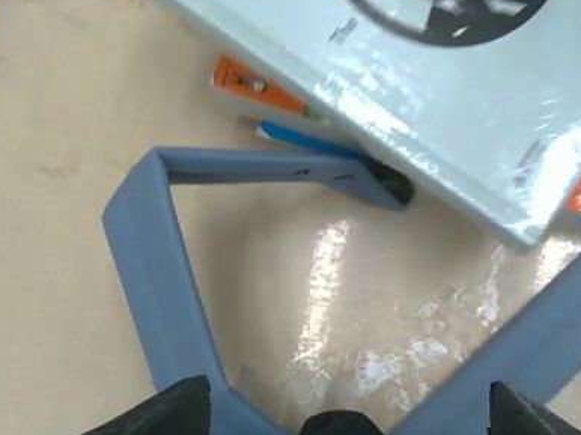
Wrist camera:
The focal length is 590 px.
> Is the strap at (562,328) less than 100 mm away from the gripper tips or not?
No.
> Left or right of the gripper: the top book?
Right.
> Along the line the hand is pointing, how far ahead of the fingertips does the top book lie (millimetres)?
155 mm.
